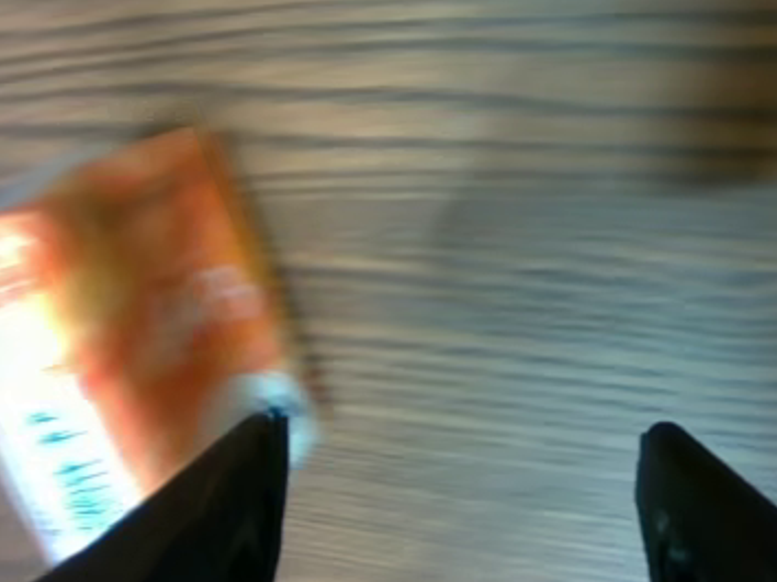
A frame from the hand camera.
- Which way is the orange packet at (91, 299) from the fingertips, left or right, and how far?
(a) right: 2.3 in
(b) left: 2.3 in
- b
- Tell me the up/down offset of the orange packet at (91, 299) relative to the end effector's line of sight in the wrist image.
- up: 0.4 in
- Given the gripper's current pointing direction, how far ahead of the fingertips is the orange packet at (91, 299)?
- 0.9 in
